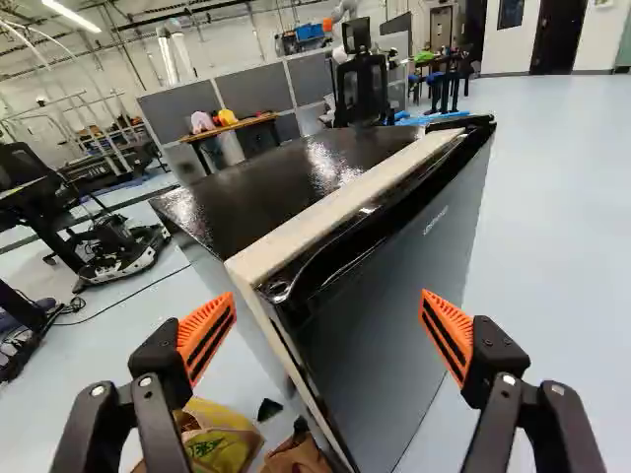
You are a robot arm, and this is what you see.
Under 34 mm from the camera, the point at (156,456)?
No.
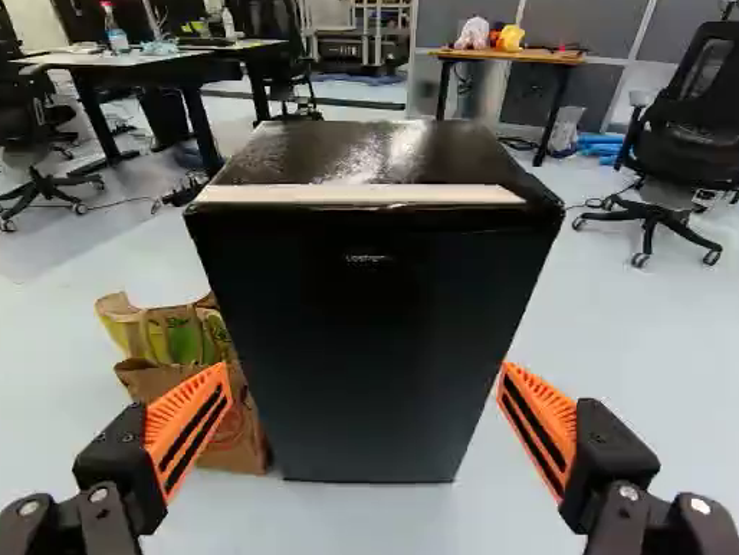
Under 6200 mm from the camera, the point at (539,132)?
Yes.
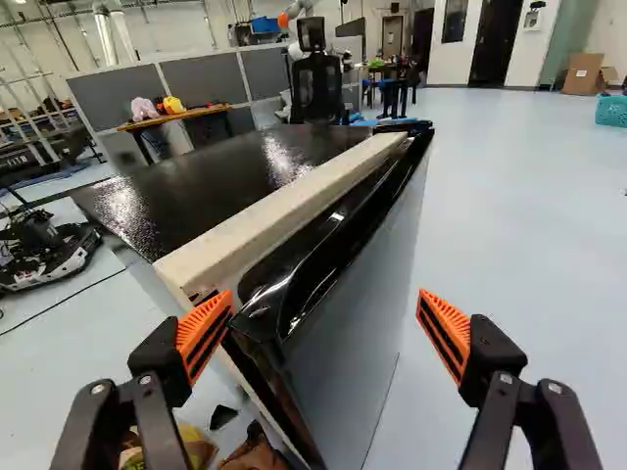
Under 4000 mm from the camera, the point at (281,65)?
Yes.
